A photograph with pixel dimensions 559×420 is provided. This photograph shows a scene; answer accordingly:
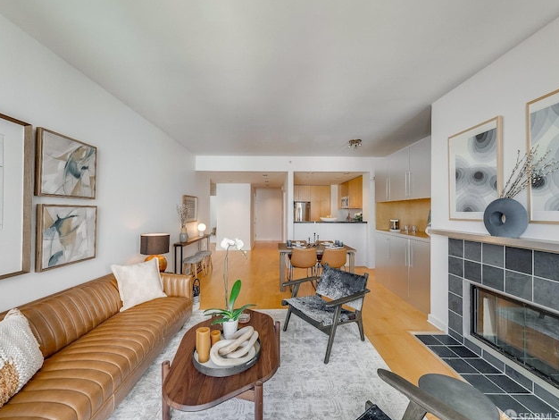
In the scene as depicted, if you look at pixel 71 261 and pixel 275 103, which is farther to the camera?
pixel 275 103

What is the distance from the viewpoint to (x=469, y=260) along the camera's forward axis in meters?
2.37

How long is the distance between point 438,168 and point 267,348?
2659mm

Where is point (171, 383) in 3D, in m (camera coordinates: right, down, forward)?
(-0.61, 0.97, 1.32)

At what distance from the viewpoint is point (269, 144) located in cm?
450

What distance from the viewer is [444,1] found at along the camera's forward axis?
1.44 meters

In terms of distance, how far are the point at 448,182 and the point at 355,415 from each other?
2.34m

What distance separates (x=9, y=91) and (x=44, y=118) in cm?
27

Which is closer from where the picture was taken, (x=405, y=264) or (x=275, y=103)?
(x=275, y=103)

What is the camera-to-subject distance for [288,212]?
222 inches

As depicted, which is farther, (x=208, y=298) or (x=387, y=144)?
(x=387, y=144)

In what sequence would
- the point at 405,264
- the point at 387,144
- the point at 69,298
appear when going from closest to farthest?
the point at 69,298 → the point at 405,264 → the point at 387,144

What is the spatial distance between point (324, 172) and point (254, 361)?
4.65 metres

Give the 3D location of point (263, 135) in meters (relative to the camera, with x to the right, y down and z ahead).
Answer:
(-0.26, -1.24, 3.97)

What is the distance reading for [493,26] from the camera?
1642mm

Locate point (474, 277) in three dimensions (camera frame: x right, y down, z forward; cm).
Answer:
(186, 64, 231)

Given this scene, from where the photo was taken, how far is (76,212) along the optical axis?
2177 mm

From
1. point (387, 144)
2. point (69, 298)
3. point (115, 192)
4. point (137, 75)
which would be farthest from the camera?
point (387, 144)

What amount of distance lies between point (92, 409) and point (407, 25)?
9.80ft

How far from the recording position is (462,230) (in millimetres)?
2438

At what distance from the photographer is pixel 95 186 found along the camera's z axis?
2408 millimetres

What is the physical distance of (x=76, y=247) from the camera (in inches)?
85.4

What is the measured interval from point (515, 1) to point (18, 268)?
12.0 feet
